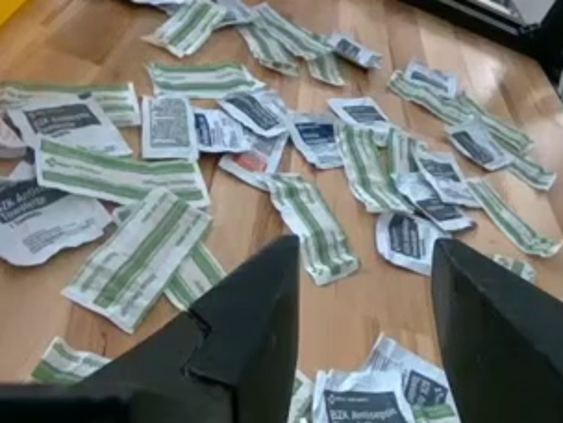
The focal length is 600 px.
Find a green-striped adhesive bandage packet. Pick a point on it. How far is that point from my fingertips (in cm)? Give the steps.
Where the fingertips would meet: at (370, 275), depth: about 11.0 cm
Green-striped adhesive bandage packet: at (115, 286), depth: about 26.7 cm
Forward = object depth - fingertip depth = 26.7 - 11.0 = 15.7 cm
Right of the fingertips: about -9.9 cm
Down from the fingertips: about 3.3 cm
Total distance = sqrt(forward^2 + right^2 + down^2) = sqrt(15.7^2 + (-9.9)^2 + 3.3^2) = 18.9 cm
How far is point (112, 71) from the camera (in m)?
0.392
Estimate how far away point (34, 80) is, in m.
0.354
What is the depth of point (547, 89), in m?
0.728
